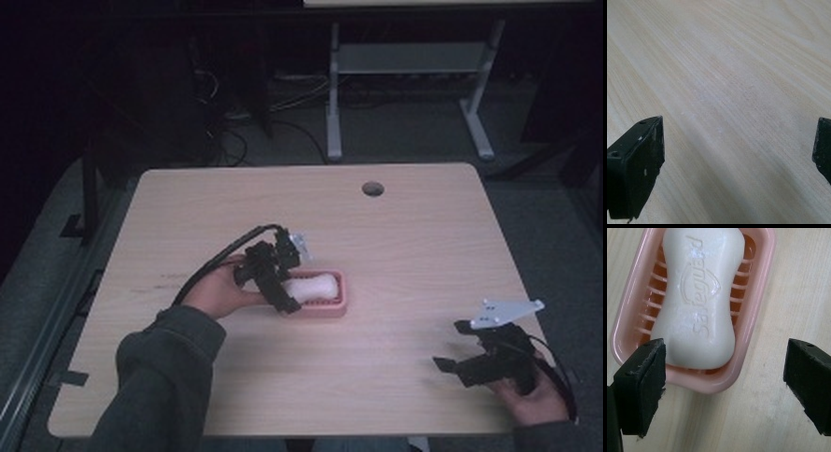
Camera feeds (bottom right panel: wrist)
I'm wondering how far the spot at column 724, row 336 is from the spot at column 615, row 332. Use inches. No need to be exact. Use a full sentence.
The real-world distance between the spot at column 615, row 332 and the spot at column 724, row 336 is approximately 3 inches.
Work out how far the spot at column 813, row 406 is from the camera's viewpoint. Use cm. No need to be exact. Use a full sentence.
Looking through the camera, the spot at column 813, row 406 is about 8 centimetres away.
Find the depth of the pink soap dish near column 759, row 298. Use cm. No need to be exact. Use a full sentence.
Along the camera's viewing axis, the pink soap dish near column 759, row 298 is 13 centimetres out.
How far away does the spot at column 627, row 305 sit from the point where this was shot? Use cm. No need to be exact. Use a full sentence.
Seen from the camera, the spot at column 627, row 305 lies at a depth of 13 centimetres.
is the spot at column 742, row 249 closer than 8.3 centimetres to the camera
No.
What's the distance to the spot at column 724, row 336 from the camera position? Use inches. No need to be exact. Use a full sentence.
From the lens, the spot at column 724, row 336 is about 5 inches away.
